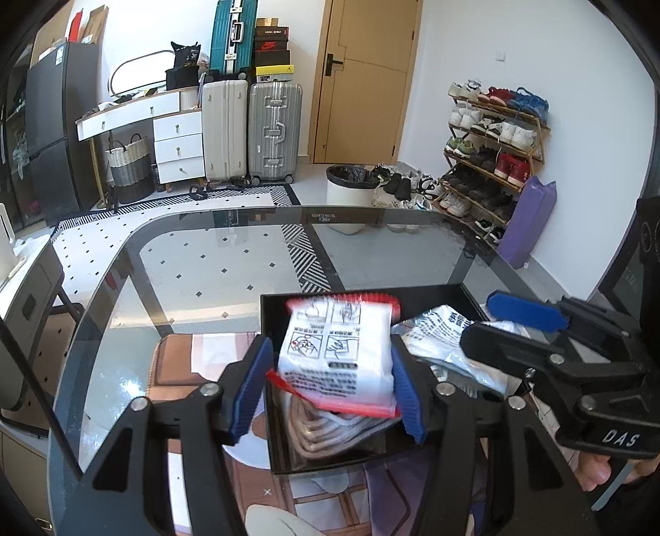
Which has the larger distance to the camera, pixel 226,476 or the patterned mat at 186,363?

patterned mat at 186,363

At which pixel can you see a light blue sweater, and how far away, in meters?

Not in frame.

Does this frame include the white bin? Yes or no?

Yes.

Do you have the shoe rack in sight? Yes or no?

Yes.

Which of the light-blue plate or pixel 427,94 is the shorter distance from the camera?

No light-blue plate in view.

